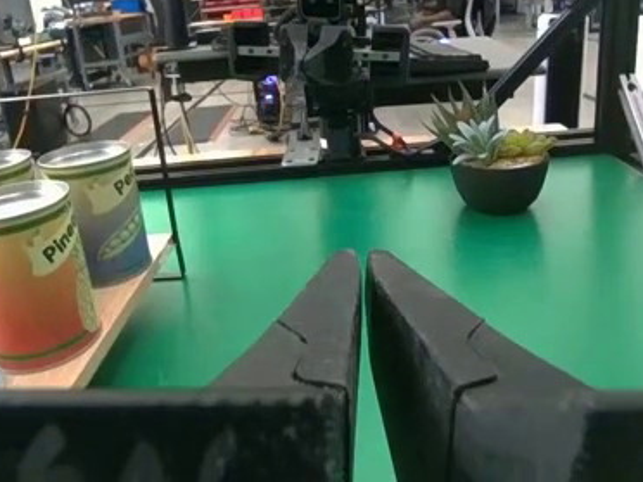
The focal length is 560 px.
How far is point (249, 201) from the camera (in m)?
0.70
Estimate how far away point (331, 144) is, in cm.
77.5
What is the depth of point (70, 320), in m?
0.34
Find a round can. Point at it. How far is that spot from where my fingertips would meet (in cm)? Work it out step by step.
Where the fingertips would meet: at (362, 273), depth ≈ 11.0 cm
Round can: at (16, 232), depth ≈ 30.8 cm
Forward = object depth - fingertip depth = 30.8 - 11.0 = 19.8 cm
Right of the fingertips ≈ -17.3 cm
Down from the fingertips ≈ 1.2 cm
Straight-line distance = √(forward² + right² + down²) = √(19.8² + (-17.3)² + 1.2²) = 26.3 cm
